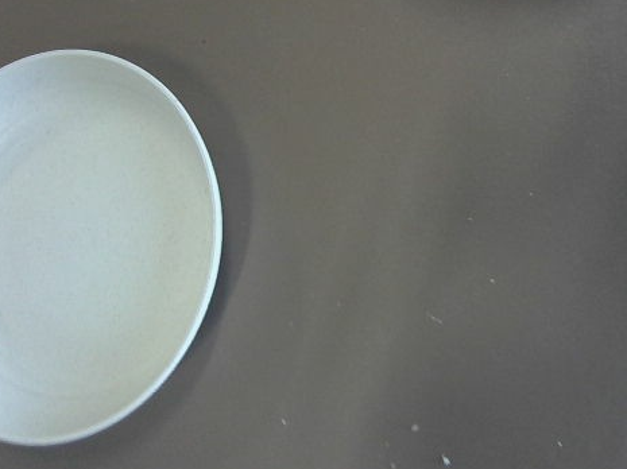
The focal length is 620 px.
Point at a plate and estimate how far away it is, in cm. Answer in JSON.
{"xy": [96, 197], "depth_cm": 34.3}
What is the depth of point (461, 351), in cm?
28.8
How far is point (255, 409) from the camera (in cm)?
30.5
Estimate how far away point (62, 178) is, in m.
0.350
